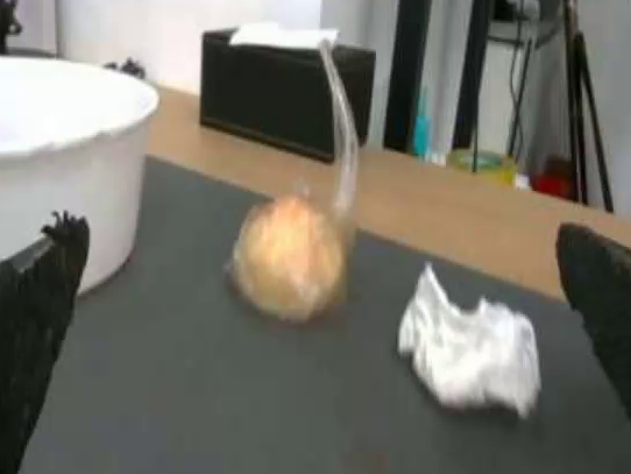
**From where this photo was taken, how far away is pixel 184,283 in meters?**
0.410 m.

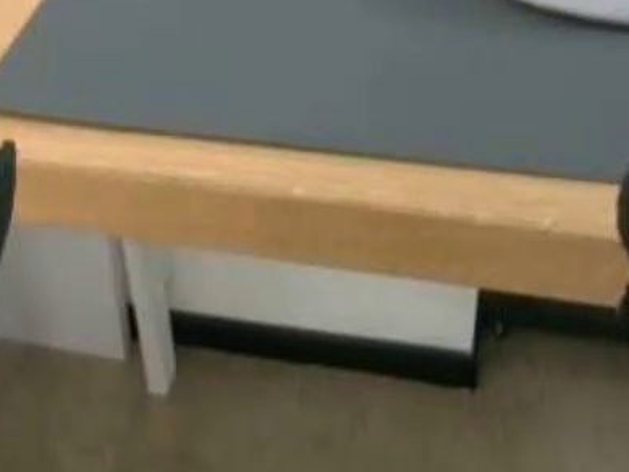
**From where this photo was taken, how far away is pixel 206,335 in meters?**
1.267 m.

